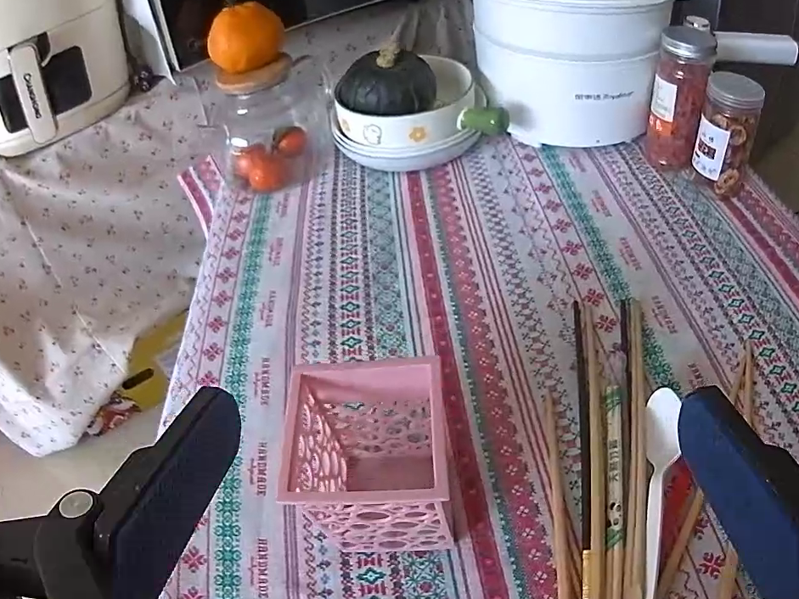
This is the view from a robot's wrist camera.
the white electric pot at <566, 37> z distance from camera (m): 0.463
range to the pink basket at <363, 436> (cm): 29.4
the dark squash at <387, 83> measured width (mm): 100
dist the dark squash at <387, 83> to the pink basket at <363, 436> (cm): 34.4
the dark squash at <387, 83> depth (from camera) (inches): 19.7
